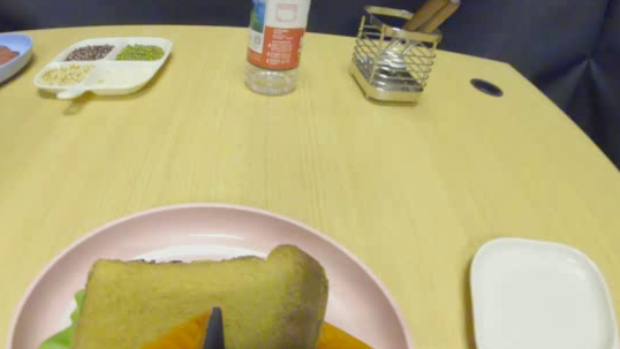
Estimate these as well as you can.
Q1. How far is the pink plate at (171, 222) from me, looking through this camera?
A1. Roughly 221 mm.

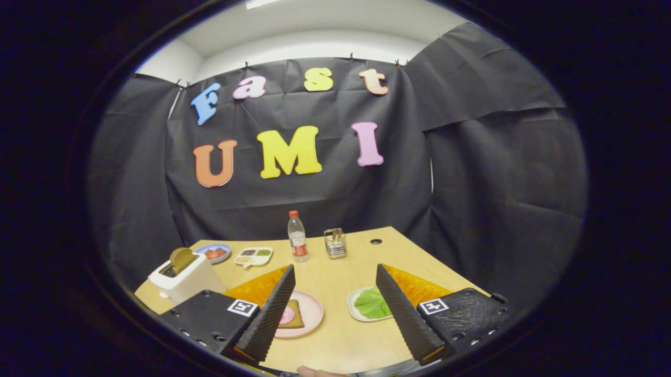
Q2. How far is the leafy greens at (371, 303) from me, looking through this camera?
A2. Roughly 325 mm.

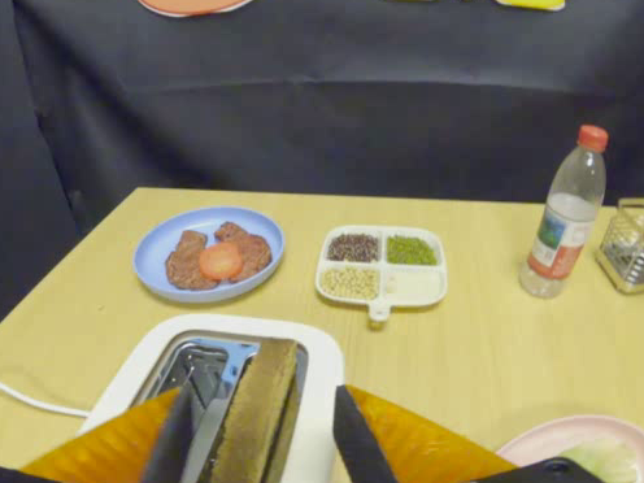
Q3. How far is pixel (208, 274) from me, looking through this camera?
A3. Roughly 509 mm.

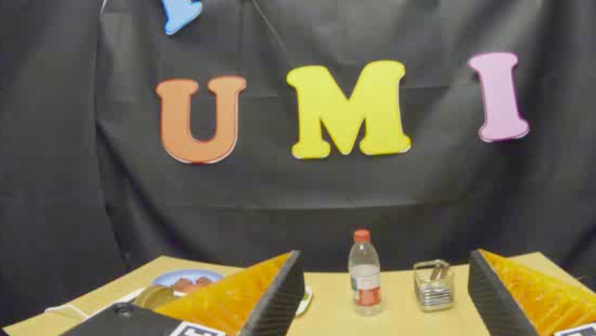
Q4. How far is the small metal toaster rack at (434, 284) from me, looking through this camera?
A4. Roughly 642 mm.

